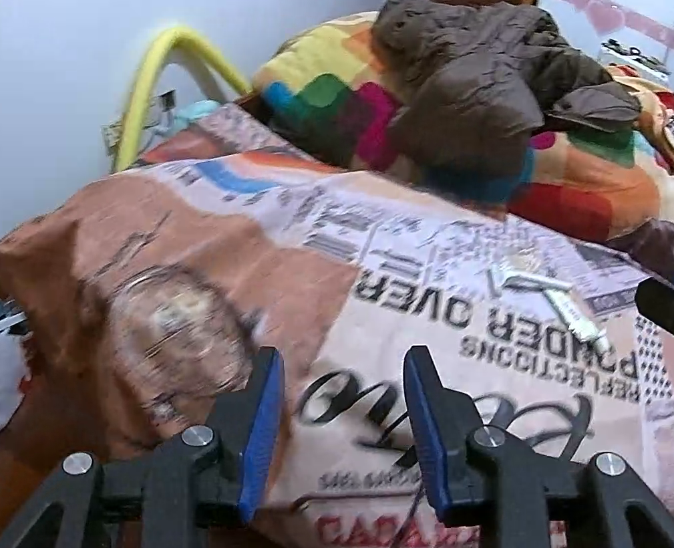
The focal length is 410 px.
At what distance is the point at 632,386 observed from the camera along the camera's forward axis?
336mm

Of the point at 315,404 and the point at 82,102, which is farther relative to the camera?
the point at 82,102

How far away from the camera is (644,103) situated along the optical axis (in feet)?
2.101

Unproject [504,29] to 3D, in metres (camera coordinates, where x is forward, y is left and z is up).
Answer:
(0.543, -0.274, 0.397)

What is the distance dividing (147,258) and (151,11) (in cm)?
107.5

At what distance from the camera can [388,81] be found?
71.8 centimetres

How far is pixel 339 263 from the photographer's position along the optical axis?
440 mm

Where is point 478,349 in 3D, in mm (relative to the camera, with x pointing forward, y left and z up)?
(368, -134, -72)

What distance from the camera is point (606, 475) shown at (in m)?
0.058

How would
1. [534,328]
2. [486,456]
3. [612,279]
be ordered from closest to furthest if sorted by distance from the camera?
1. [486,456]
2. [534,328]
3. [612,279]

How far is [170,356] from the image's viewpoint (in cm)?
33.3

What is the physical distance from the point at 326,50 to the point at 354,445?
0.753 meters

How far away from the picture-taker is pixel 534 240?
19.27 inches

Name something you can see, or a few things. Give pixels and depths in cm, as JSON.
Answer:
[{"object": "bed", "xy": [411, 293], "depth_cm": 41.6}]

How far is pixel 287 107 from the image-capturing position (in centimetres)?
75.5

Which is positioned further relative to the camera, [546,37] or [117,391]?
[546,37]

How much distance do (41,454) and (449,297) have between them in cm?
85.5

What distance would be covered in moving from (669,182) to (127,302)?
80.7 cm
